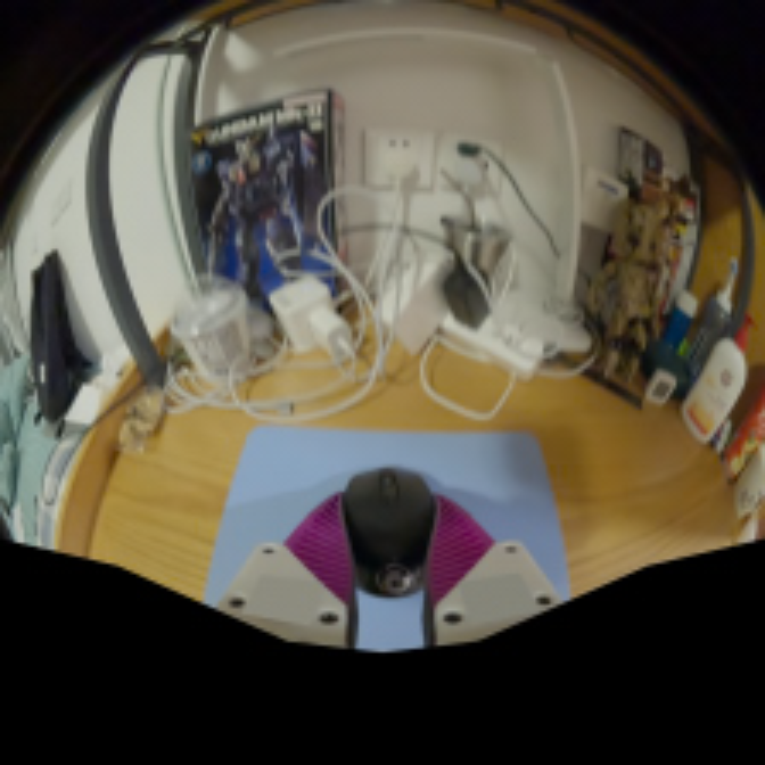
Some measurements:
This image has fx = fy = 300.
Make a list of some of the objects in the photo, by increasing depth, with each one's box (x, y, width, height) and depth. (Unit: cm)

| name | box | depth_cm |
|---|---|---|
| blue mouse pad | [205, 427, 365, 225] | 22.9 |
| Gundam model kit box | [191, 89, 157, 215] | 25.8 |
| clear plastic container | [171, 277, 82, 102] | 25.9 |
| white power adapter | [379, 253, 72, 102] | 29.0 |
| white wall socket | [365, 130, 69, 58] | 29.3 |
| white power adapter | [382, 137, 35, 44] | 29.7 |
| white power adapter | [454, 154, 34, 34] | 30.2 |
| white wall socket | [437, 133, 65, 62] | 30.6 |
| white charging cable | [536, 321, 65, 58] | 31.3 |
| white power adapter | [270, 277, 82, 85] | 31.6 |
| white power strip | [382, 253, 209, 126] | 34.1 |

